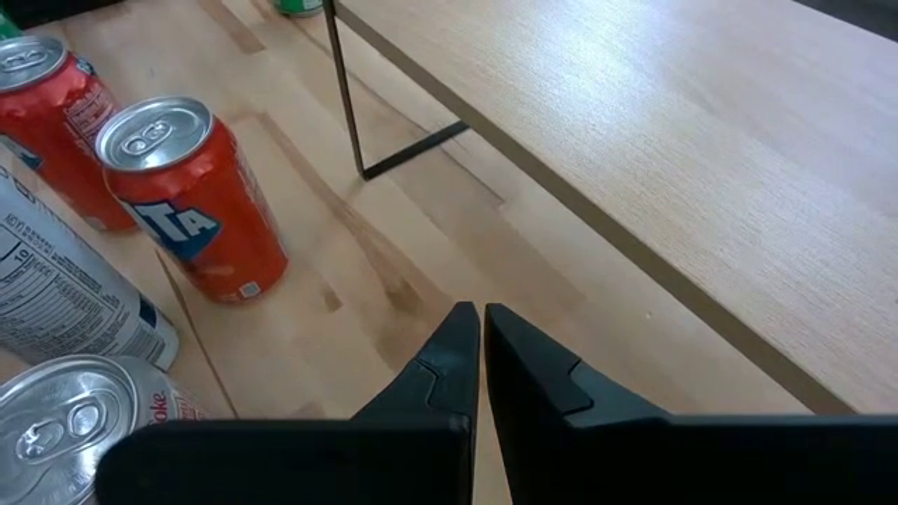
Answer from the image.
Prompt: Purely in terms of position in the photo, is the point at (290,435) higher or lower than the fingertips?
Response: Lower.

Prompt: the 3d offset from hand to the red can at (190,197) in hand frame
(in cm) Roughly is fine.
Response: Left 14 cm, up 0 cm and forward 12 cm.

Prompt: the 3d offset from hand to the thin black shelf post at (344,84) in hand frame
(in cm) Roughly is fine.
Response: Left 8 cm, up 5 cm and forward 22 cm.

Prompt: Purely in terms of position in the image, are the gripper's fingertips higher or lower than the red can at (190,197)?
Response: Lower.

